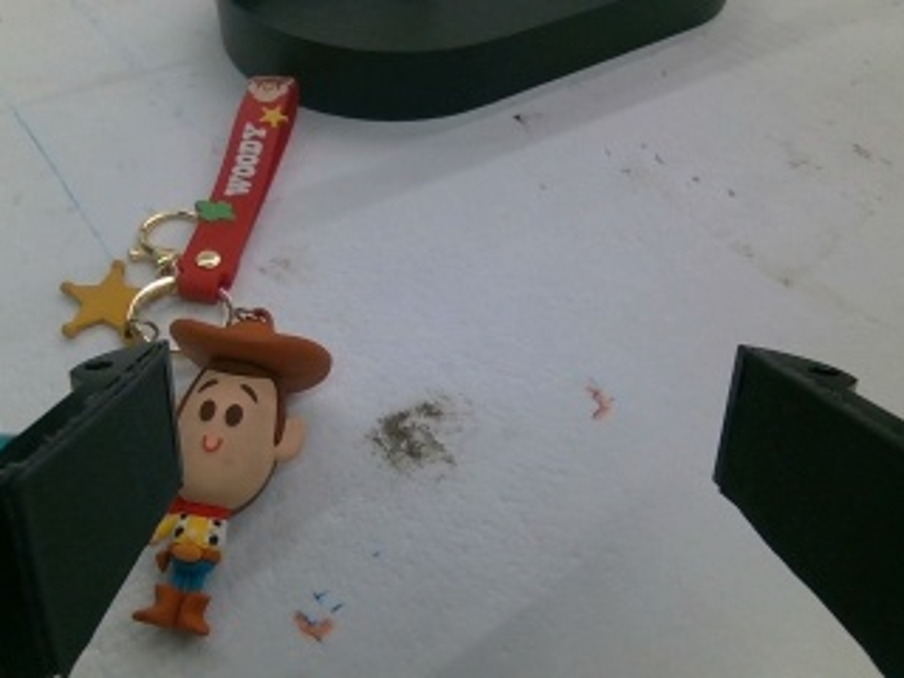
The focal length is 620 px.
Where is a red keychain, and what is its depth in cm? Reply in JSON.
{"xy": [261, 365], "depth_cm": 15.2}
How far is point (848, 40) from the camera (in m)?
0.322
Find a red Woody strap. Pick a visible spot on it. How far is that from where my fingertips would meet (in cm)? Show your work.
Where the fingertips would meet: pixel (439, 379), depth: about 11.4 cm
Red Woody strap: pixel (227, 213), depth: about 20.7 cm
Forward = object depth - fingertip depth = 20.7 - 11.4 = 9.3 cm
Right of the fingertips: about -6.4 cm
Down from the fingertips: about -5.0 cm
Total distance = sqrt(forward^2 + right^2 + down^2) = sqrt(9.3^2 + (-6.4)^2 + (-5.0)^2) = 12.3 cm
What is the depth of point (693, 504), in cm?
16.2
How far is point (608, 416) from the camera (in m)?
0.177
